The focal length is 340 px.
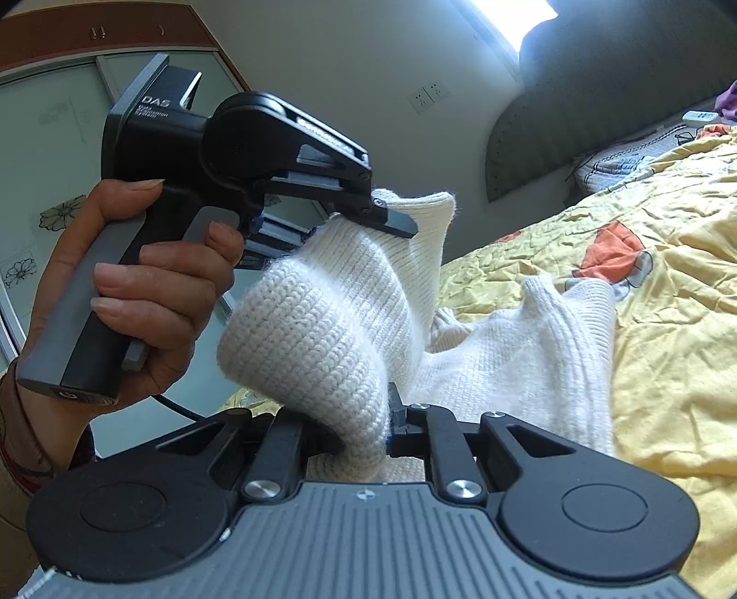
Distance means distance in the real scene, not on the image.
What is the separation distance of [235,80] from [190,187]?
6.519 feet

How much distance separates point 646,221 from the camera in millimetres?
335

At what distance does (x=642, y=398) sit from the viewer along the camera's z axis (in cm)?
14.4

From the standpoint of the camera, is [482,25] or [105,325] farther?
[482,25]

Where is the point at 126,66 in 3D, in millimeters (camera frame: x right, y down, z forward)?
(-1134, -1159, 1029)

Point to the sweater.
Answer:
(520,359)

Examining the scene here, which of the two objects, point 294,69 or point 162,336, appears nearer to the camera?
point 162,336

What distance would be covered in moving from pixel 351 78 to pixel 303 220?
759 millimetres

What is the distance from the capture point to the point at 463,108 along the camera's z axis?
4.147 ft

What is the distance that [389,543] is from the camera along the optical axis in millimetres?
44

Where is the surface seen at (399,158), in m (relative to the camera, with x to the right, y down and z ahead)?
(0.172, -0.700, 1.496)

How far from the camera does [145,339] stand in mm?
126

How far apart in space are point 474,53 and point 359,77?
56.1cm

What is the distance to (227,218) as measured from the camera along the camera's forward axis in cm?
15.4

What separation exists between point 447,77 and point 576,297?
141.9cm

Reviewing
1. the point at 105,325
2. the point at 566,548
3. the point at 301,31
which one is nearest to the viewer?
the point at 566,548

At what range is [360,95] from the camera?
4.688 feet

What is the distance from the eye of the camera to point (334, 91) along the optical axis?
4.816ft
